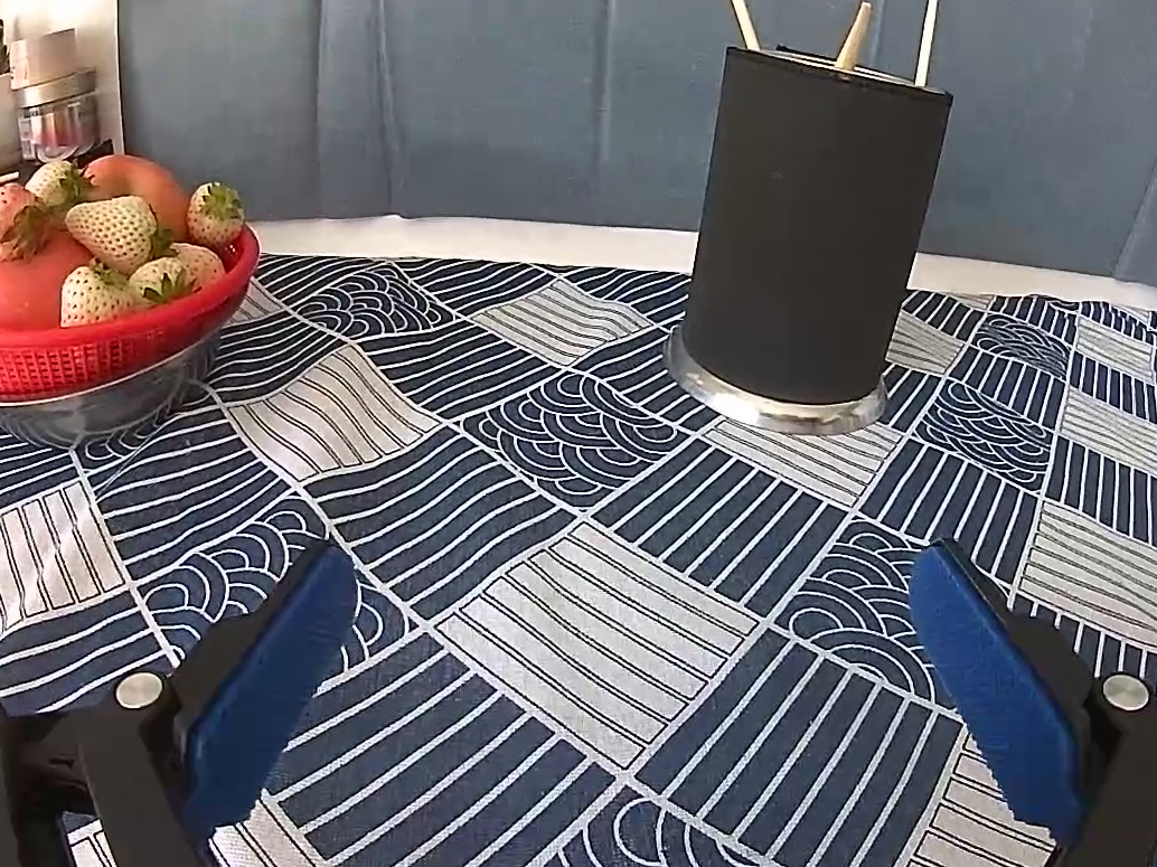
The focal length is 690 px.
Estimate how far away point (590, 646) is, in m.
0.194
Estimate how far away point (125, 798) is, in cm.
4.4
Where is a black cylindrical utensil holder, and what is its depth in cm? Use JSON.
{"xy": [820, 177], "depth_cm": 26.2}
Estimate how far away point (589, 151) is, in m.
0.475
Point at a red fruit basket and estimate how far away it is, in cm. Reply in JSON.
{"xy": [142, 344], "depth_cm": 20.0}
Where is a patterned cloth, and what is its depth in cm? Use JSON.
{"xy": [633, 788], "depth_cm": 15.3}
